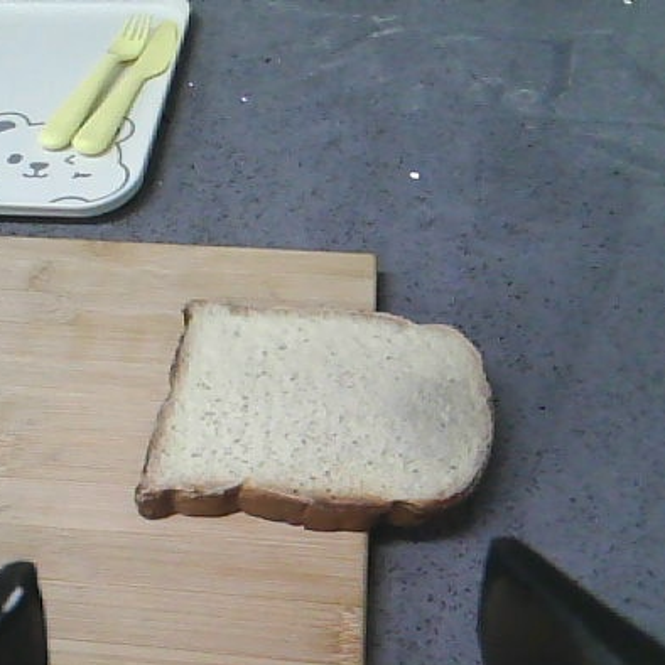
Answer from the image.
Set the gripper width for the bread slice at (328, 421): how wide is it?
5.3 in, roughly.

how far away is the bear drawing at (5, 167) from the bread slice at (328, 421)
Close to 11.6 in.

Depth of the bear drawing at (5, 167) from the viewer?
Around 20.4 in.

